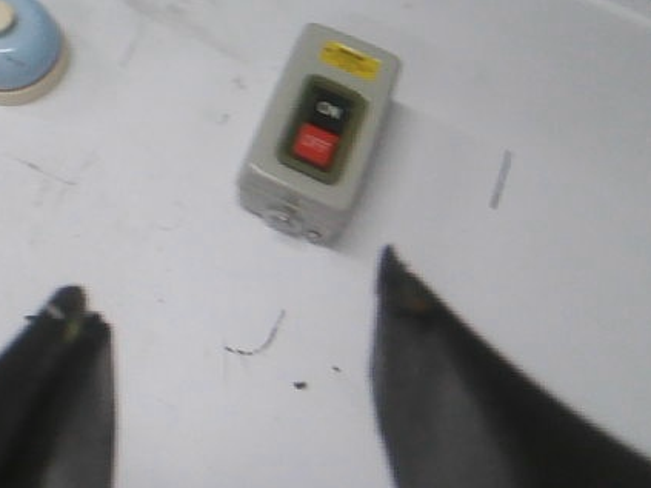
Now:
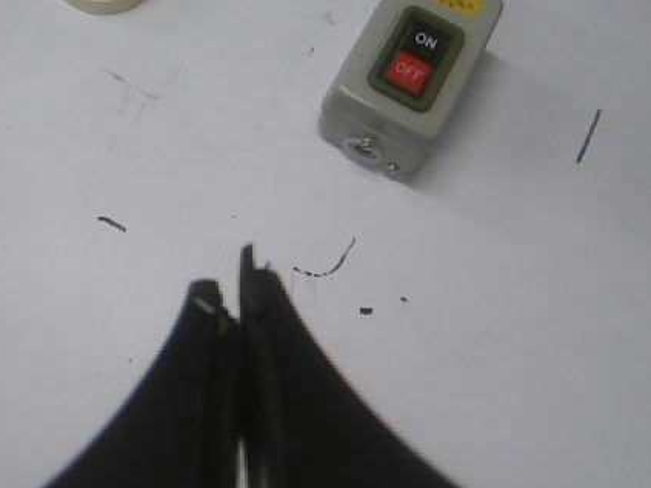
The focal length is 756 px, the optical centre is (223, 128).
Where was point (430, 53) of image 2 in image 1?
[334, 122]
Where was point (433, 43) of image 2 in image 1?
[336, 112]
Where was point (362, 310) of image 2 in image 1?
[296, 384]
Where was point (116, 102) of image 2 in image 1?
[32, 196]
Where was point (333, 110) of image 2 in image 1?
[247, 186]
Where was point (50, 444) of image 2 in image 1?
out of view
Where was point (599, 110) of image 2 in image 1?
[509, 152]
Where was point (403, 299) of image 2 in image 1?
[336, 369]
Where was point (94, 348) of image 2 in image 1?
hidden
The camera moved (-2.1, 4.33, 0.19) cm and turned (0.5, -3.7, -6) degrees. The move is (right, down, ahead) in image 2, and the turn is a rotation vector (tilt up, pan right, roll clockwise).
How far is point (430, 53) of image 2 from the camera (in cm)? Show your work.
Same point in image 1: (334, 122)
Lens distortion: small
Without the rotation = (334, 122) rotated by (-0.5, 3.7, 6) degrees = (384, 143)
Parallax in y = 143 - 53 = 90 px
Pixels from centre = 143 - 128 = 15 px
Depth = (focal length * move down - pixels from centre * move ahead) / parallax = (756 * 4.33 - 15 * 0.19) / 90 = (3273.48 - 2.85) / 90 = 3270.63 / 90 = 36.3 cm
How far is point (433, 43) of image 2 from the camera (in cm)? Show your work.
Same point in image 1: (336, 112)
Lens distortion: small
Without the rotation = (336, 112) rotated by (-0.5, 3.7, 6) degrees = (387, 133)
Parallax in y = 133 - 43 = 90 px
Pixels from centre = 133 - 128 = 5 px
Depth = (focal length * move down - pixels from centre * move ahead) / parallax = (756 * 4.33 - 5 * 0.19) / 90 = (3273.48 - 0.95) / 90 = 3272.53 / 90 = 36.4 cm
